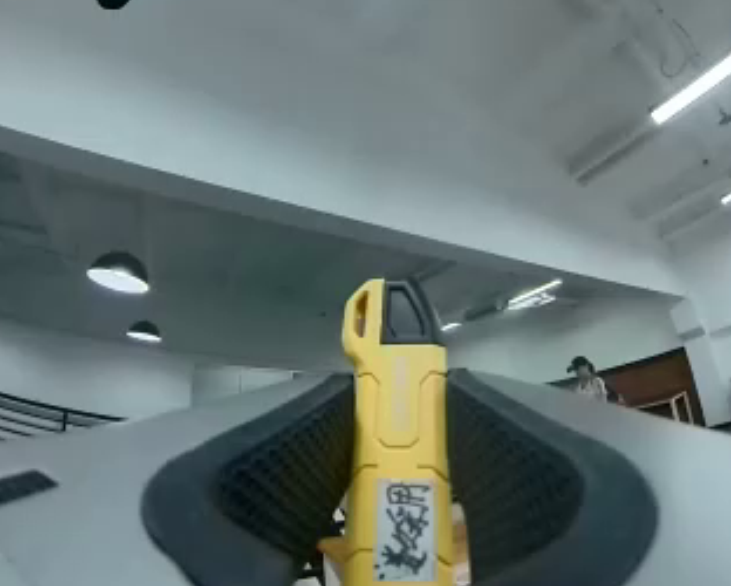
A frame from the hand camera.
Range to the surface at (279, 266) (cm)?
Approximately 617.7cm.

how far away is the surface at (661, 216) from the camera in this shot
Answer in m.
Approximately 4.311m.

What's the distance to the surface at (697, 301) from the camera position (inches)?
Approximately 181.3in.

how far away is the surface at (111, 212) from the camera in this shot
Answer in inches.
Approximately 180.8in.

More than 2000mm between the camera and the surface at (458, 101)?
Yep.

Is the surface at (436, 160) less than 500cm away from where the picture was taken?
Yep.

